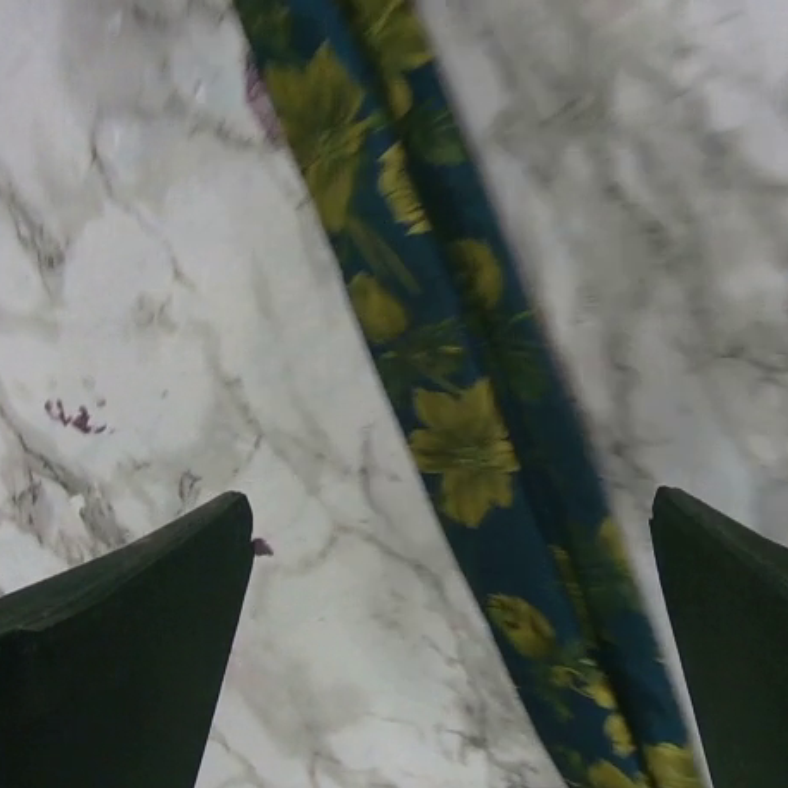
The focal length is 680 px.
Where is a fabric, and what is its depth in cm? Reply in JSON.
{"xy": [482, 405], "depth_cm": 18.8}
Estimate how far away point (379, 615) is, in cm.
23.7
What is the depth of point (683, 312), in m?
0.186
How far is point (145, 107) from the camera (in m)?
0.203
